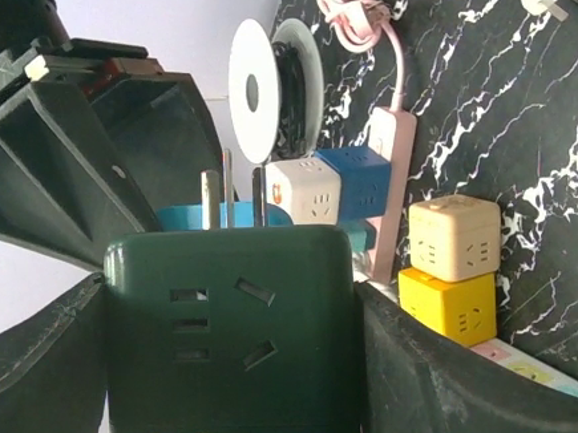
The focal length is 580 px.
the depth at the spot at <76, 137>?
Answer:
Estimated at 17.2cm.
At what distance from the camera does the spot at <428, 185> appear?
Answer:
The camera is 57.9cm from the spot at <428, 185>.
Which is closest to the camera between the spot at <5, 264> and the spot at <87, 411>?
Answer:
The spot at <87, 411>.
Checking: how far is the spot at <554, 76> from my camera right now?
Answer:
Estimated at 42.8cm.
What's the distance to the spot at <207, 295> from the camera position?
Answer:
Maybe 12.3cm.
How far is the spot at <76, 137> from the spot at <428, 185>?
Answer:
They're about 45.4cm apart.
